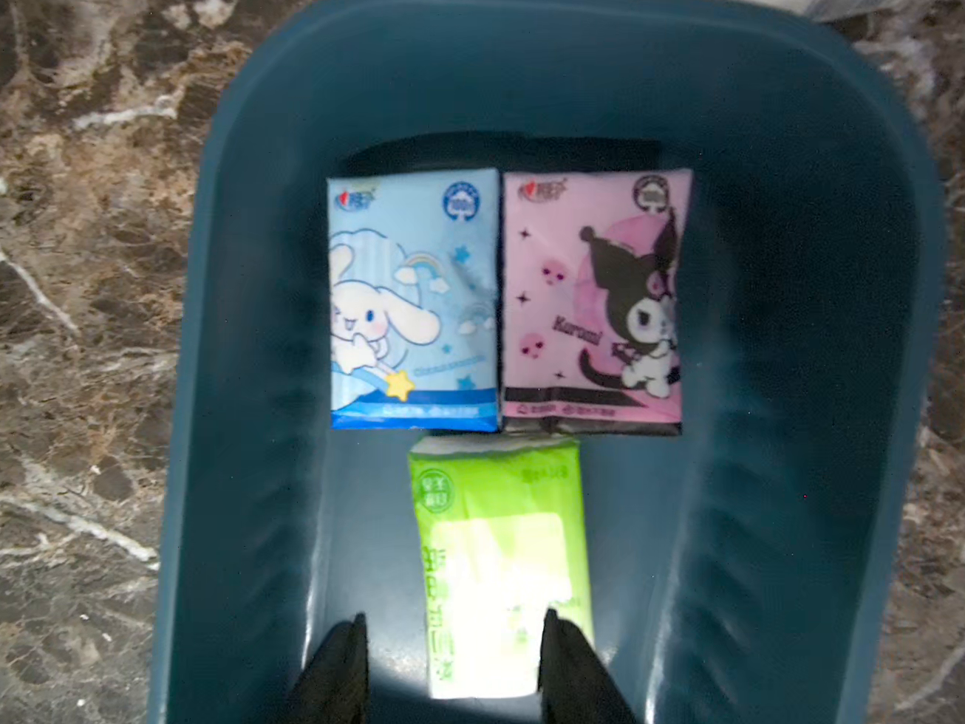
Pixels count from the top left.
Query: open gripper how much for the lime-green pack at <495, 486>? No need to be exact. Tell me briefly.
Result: Around 2 in across.
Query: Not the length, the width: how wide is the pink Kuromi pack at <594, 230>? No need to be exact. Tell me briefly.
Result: 2 in or so.
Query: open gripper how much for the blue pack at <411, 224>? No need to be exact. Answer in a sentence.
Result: My estimate is 2 in.
